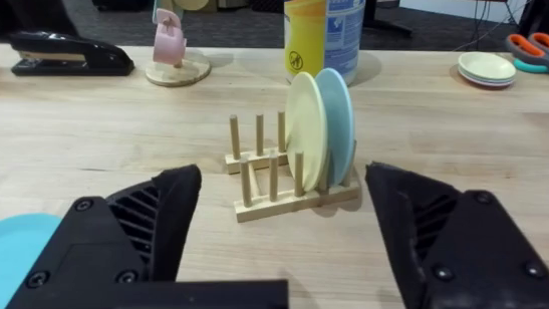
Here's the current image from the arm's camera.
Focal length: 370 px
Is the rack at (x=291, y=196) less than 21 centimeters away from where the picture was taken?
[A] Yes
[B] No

[B]

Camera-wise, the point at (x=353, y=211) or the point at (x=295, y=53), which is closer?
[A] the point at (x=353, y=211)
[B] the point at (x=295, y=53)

[A]

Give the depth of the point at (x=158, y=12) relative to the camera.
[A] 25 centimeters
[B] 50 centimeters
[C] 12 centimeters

[B]

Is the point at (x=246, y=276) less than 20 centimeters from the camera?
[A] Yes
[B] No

[B]

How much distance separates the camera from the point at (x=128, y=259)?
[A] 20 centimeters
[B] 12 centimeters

[B]

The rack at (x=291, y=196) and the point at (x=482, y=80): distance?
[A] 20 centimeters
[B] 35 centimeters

[B]

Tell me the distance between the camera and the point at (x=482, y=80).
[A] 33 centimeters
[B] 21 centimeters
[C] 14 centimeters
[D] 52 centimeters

[D]

